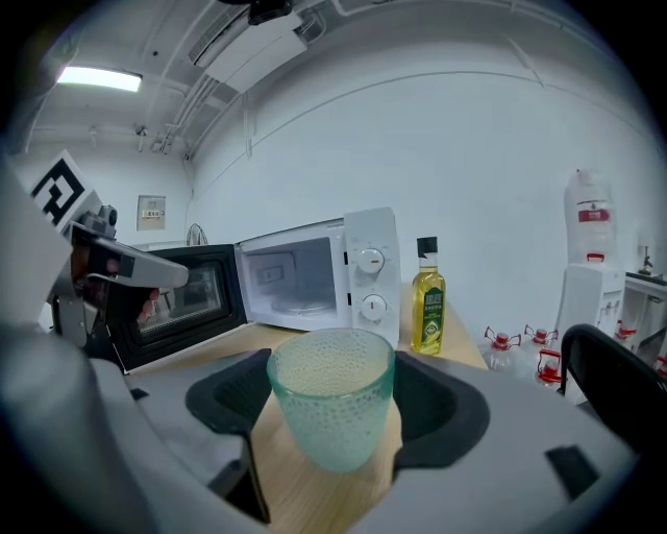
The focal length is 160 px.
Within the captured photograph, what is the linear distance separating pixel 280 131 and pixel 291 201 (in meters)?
0.69

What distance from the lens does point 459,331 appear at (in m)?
0.28

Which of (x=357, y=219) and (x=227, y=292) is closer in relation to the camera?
(x=357, y=219)

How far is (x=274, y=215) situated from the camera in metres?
1.17

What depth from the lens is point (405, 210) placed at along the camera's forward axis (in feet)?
2.51

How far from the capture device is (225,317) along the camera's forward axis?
37.4cm

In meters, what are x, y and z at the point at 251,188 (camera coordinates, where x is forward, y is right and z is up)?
(1.249, -0.749, 0.760)

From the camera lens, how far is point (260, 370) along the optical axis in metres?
0.07

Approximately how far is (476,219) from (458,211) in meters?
0.11

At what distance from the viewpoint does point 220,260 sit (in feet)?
1.20

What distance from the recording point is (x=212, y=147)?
5.064 feet

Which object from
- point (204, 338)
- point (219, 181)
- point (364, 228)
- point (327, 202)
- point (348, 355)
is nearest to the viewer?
point (348, 355)

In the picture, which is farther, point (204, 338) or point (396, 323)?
point (204, 338)

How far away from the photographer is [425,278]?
0.23 metres

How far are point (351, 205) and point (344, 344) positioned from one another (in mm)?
907

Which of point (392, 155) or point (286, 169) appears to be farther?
point (286, 169)

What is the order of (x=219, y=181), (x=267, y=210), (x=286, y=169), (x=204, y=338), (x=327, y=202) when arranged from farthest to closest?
(x=219, y=181)
(x=267, y=210)
(x=286, y=169)
(x=327, y=202)
(x=204, y=338)

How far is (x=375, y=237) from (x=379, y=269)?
5.0 centimetres

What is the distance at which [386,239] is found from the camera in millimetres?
227

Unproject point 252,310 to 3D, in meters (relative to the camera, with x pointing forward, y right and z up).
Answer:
(0.427, -0.238, -0.114)

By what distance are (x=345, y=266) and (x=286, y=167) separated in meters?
1.17

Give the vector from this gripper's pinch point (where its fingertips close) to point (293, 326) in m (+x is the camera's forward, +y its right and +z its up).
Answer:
(0.261, -0.091, -0.083)

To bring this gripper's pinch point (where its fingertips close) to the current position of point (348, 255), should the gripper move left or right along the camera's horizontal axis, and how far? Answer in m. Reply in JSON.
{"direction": "right", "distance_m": 0.031}

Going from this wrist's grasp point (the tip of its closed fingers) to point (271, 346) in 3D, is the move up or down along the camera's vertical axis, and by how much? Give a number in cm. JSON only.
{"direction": "down", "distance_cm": 11.5}

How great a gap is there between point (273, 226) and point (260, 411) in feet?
4.19

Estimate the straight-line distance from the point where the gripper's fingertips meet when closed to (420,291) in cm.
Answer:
19.0

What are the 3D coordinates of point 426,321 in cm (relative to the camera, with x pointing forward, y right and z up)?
(22.8, 15.1, -8.2)
